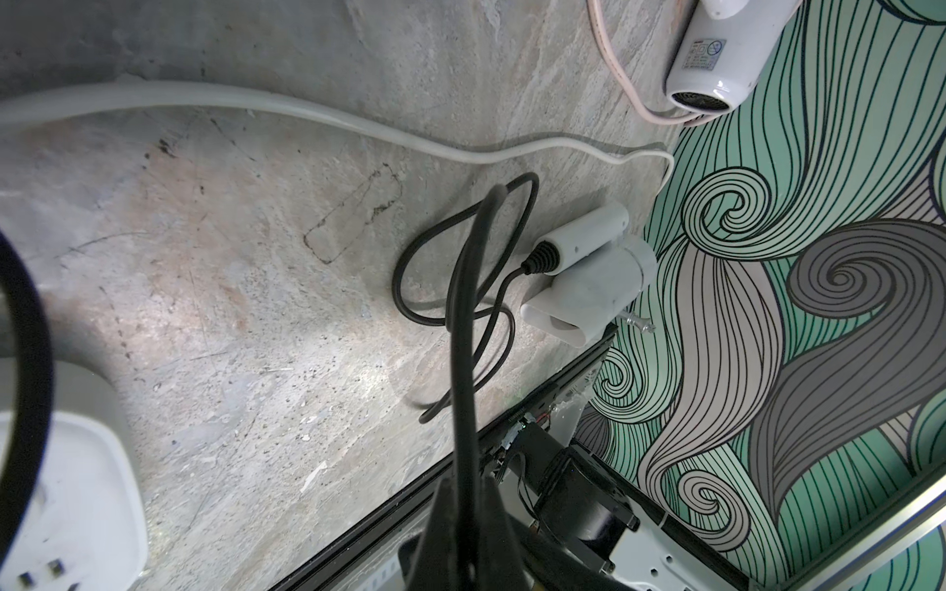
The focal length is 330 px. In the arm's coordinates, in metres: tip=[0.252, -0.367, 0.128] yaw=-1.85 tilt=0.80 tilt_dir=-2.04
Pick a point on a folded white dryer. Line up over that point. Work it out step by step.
Folded white dryer: pixel (589, 277)
Going straight down, the gripper lands at: (299, 311)
Error right in the image ≈ 0.232 m
Error up in the image ≈ -0.061 m (measured parallel to the ground, though from here the point appears above the landing spot)
Image right, in the arm's axes = (cos(yaw), sin(yaw)) = (cos(-1.85), sin(-1.85)) = (-0.276, -0.961)
Image up, in the arm's axes = (-sin(yaw), cos(yaw)) = (0.961, -0.276)
Move = error right × image right + error up × image up = 0.232 × (-0.276, -0.961) + (-0.061) × (0.961, -0.276) = (-0.123, -0.206) m
Goal = tip + move = (0.252, -0.367) + (-0.123, -0.206) = (0.129, -0.573) m
Length of the move = √((-0.123)² + (-0.206)²) = 0.240 m
Lined up already (within 0.02 m)? 0.240 ≥ 0.02, so no
